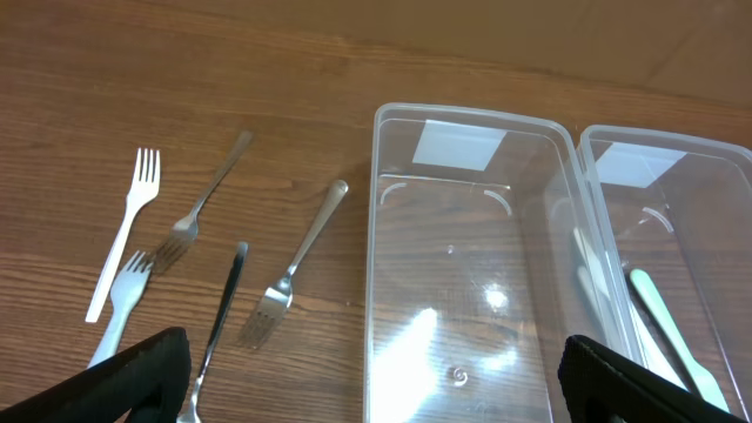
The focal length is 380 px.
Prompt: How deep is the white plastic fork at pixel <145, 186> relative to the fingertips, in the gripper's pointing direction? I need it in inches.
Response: 11.2 inches

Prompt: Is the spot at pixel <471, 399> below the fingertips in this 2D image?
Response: yes

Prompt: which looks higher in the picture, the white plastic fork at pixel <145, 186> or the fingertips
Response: the white plastic fork at pixel <145, 186>

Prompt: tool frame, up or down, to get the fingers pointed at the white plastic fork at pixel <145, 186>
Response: down

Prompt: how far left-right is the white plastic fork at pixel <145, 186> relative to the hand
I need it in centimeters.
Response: left 23.5 centimeters

